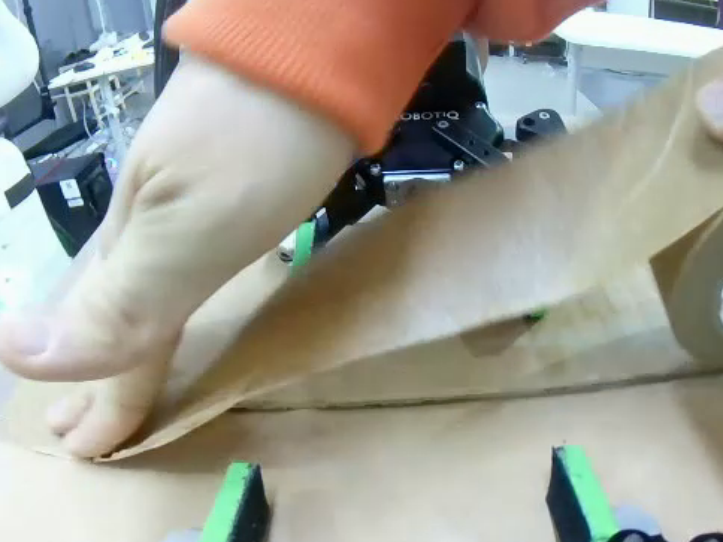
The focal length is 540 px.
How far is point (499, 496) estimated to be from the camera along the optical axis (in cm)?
24.6

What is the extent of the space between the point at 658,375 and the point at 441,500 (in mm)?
158

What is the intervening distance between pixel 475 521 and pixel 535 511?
0.030m

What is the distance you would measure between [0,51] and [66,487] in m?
0.552

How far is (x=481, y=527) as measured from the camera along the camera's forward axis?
233 millimetres

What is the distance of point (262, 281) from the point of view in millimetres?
421

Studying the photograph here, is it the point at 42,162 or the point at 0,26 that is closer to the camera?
the point at 0,26

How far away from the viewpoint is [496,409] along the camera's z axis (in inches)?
11.53

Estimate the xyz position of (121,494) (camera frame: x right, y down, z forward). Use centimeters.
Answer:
(-13.8, 12.5, 26.9)

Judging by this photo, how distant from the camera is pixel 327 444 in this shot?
0.286 metres

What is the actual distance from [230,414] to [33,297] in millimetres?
441

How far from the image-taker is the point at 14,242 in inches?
22.14

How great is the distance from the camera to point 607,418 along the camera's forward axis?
0.276m

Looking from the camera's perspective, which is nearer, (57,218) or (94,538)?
(94,538)

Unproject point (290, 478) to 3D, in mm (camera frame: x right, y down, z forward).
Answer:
(-38, 109, 270)

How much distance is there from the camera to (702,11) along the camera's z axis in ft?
14.576

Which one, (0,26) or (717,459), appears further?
(0,26)
